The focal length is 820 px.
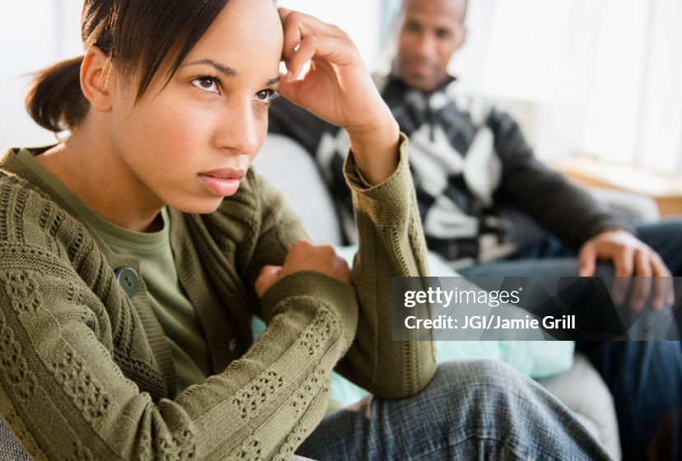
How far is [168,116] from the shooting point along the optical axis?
0.95 metres

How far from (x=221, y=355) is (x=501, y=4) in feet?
11.1

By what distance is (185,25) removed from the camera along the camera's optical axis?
0.93 m

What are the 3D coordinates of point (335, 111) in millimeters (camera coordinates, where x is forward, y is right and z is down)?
(1174, -8, -171)

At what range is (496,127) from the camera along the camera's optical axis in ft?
8.07

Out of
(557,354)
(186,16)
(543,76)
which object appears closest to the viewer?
(186,16)

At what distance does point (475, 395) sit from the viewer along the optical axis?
1115 mm

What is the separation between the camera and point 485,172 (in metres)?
2.41

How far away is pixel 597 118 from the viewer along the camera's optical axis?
394 cm

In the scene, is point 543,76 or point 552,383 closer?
point 552,383

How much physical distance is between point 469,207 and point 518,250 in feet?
0.62

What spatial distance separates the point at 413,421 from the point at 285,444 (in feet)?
0.87

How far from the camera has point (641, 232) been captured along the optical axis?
218 cm

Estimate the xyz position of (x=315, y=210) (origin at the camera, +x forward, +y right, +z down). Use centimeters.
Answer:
(208, -6, -5)

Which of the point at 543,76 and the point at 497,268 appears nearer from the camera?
the point at 497,268

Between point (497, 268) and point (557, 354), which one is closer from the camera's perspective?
point (557, 354)

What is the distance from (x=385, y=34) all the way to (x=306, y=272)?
337 cm

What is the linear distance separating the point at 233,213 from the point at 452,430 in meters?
0.46

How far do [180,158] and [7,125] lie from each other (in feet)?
8.84

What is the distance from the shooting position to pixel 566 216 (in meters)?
2.23

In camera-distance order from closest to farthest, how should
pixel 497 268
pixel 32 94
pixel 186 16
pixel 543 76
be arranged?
pixel 186 16 → pixel 32 94 → pixel 497 268 → pixel 543 76

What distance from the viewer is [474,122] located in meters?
2.43

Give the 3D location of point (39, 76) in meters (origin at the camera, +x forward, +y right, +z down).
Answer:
(1.15, -0.43, -0.22)
